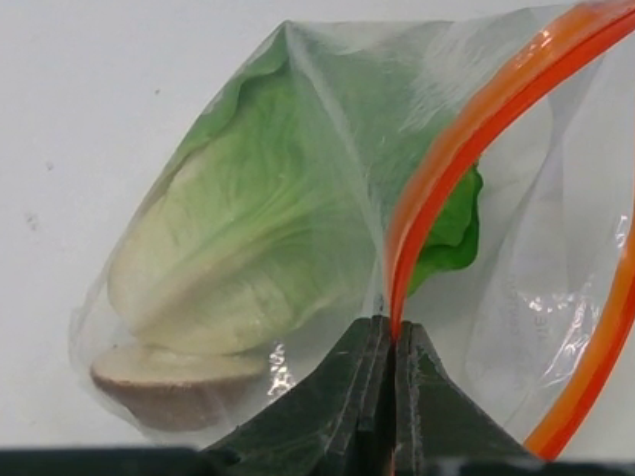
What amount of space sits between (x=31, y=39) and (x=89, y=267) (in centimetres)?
17.1

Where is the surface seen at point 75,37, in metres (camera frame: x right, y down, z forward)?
(-0.152, -0.128, 0.454)

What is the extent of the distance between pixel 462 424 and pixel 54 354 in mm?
323

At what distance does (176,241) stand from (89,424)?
0.108m

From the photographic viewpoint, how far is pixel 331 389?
10.0 cm

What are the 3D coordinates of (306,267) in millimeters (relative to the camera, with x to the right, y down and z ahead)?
(-4, 13, 292)

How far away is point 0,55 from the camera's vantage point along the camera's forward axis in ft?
1.496

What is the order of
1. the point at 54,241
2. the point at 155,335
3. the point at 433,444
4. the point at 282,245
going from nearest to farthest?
the point at 433,444 < the point at 282,245 < the point at 155,335 < the point at 54,241

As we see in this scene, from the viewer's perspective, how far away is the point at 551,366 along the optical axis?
0.312 m

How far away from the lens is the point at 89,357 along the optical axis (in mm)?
353

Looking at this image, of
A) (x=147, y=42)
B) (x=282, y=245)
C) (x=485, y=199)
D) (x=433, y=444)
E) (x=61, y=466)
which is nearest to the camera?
(x=61, y=466)

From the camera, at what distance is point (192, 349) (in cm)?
31.4

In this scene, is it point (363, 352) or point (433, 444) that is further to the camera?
point (363, 352)

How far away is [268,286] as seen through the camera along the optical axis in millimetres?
300

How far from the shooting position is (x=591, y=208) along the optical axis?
1.128ft

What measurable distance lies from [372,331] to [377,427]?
3.4 cm

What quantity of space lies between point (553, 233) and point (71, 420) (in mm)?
265

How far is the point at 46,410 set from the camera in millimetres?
355

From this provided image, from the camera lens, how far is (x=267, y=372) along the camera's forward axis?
30.0cm

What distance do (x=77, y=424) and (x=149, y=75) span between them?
21.1 cm

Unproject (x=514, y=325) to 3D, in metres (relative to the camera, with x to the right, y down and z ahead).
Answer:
(0.100, 0.044, 0.325)

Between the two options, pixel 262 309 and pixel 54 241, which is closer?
pixel 262 309

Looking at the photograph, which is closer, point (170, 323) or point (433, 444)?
point (433, 444)
